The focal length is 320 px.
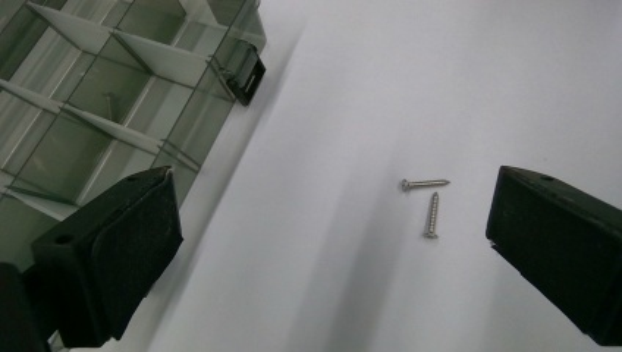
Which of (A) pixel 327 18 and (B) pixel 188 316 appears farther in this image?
(A) pixel 327 18

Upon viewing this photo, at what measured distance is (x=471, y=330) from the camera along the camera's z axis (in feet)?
0.476

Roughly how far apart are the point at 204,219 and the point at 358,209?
0.276 feet

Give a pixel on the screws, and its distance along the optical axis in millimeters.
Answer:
(433, 219), 161 millimeters

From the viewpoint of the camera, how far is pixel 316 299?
0.513 ft

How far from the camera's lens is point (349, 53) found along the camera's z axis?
0.645 feet

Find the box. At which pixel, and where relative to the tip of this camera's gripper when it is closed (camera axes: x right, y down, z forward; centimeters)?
(109, 94), offset (-12.6, -5.3, 6.9)

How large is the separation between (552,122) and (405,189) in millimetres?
88

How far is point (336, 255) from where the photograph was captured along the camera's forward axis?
0.161 meters

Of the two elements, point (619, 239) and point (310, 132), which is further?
point (310, 132)

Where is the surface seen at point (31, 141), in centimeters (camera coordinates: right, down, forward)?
(-17.9, -2.2, 20.3)

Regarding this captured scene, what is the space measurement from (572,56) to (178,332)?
0.862ft

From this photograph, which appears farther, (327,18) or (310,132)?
(327,18)

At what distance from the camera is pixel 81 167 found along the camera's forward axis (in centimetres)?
18.1

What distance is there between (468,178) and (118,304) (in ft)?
0.529

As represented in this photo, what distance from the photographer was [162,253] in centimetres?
8.0

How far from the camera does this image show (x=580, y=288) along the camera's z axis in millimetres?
63

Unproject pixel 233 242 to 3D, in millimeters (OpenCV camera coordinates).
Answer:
(-40, 36, 169)

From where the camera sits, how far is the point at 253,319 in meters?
0.157
